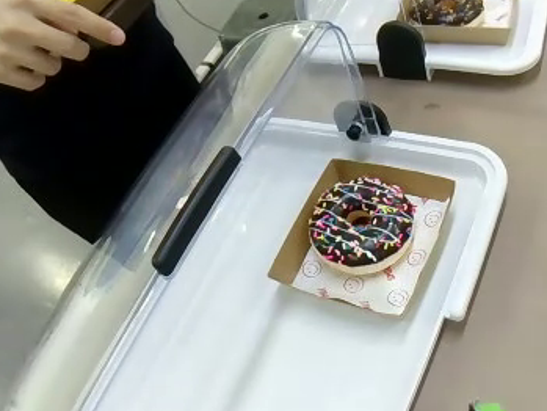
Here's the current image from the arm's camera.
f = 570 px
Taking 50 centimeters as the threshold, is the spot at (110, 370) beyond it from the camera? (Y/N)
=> N
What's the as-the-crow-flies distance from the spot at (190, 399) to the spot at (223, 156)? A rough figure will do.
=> 24 centimeters
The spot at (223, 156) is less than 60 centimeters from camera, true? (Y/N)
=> Y
